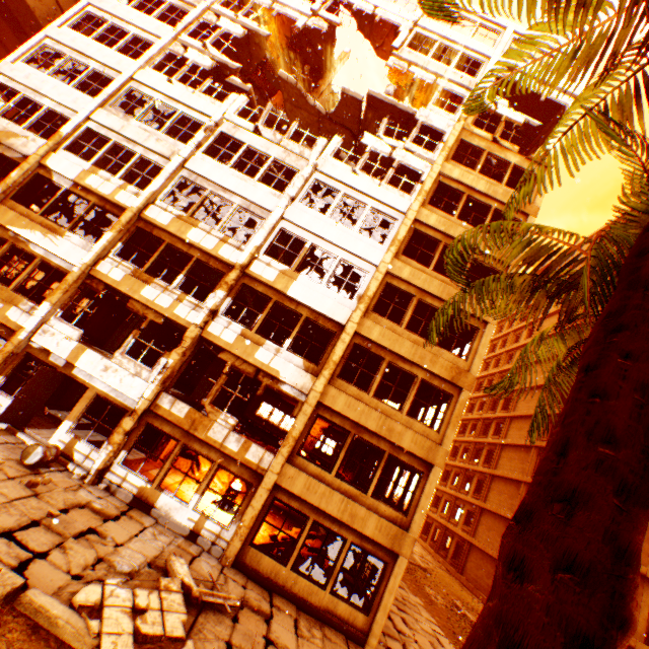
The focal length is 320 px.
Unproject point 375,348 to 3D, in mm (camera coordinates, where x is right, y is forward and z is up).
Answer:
(1983, 12562, -923)

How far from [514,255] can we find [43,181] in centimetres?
2224

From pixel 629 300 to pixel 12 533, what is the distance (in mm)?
10188

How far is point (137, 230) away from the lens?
43.7ft

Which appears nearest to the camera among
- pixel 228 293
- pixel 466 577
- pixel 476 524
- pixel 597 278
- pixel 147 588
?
pixel 597 278

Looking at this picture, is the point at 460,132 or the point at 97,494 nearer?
the point at 97,494

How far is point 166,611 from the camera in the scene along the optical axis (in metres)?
6.41

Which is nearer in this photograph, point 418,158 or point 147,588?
point 147,588

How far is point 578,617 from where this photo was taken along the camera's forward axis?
921 mm

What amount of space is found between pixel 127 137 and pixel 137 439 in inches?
510

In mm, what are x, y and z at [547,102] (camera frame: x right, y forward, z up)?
(12936, 18859, 12877)

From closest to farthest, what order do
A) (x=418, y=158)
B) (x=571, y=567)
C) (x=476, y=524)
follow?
1. (x=571, y=567)
2. (x=418, y=158)
3. (x=476, y=524)

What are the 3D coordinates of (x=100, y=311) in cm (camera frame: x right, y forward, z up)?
(-1202, 1744, 68)

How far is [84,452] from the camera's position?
1066cm

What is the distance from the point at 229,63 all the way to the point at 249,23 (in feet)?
10.5

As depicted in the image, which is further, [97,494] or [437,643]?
[437,643]

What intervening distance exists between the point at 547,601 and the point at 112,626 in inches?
302

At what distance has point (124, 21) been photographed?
16.7 metres

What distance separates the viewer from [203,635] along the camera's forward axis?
21.8 feet

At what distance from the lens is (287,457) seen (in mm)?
10930

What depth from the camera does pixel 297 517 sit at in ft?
60.5

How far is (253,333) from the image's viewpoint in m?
12.3

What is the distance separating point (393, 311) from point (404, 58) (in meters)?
13.7
